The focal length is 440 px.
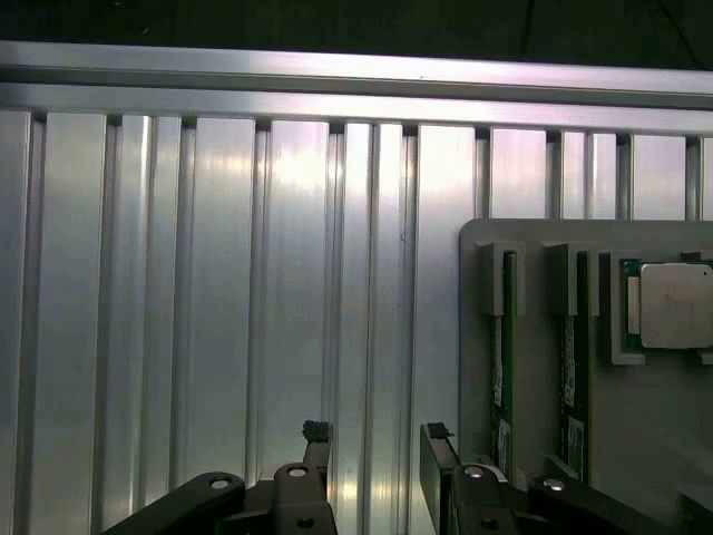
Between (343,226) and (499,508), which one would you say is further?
(343,226)

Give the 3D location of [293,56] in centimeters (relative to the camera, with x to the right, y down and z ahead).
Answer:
(-3.4, -11.8, 23.7)

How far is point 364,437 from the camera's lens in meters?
0.23

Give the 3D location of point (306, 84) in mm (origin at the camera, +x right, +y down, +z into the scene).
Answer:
(-27, -103, 239)

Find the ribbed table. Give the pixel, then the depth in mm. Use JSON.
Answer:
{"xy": [223, 280], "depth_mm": 233}

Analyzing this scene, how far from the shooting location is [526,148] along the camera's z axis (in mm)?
240

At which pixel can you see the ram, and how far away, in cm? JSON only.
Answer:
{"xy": [499, 368], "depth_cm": 22.2}

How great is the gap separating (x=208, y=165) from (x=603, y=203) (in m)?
0.22

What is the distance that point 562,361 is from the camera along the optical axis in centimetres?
22.9

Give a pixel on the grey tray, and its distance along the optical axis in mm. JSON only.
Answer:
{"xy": [535, 334], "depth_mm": 228}

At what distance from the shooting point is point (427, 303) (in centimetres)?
23.0

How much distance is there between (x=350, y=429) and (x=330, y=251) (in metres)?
0.09

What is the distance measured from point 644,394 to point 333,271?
0.17 metres

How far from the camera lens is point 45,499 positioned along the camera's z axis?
228 mm

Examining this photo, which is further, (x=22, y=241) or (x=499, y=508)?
(x=22, y=241)

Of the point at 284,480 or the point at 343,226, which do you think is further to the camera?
the point at 343,226

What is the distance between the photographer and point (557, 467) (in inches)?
8.67

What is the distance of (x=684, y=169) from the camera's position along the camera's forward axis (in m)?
0.24

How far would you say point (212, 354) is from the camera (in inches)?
9.12

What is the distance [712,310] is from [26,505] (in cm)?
35.3
